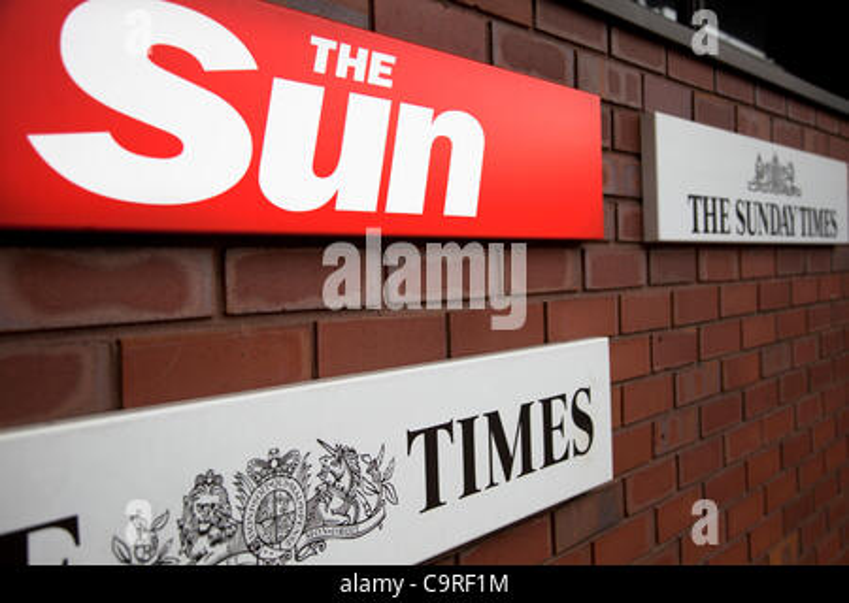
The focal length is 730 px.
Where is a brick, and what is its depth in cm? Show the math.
Pixel: (212, 362)
Opposite edges: (121, 374), (310, 351)
Size in pixels = √((310 − 121)² + (374 − 351)²) = 190 px
Physical size ≈ 18.5 cm
Depth = focal length × physical size ÷ size in pixels = 730 × 18.5 ÷ 190 = 71.1 cm
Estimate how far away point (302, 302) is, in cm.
77.6
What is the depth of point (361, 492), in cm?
78.3
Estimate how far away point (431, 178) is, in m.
0.838
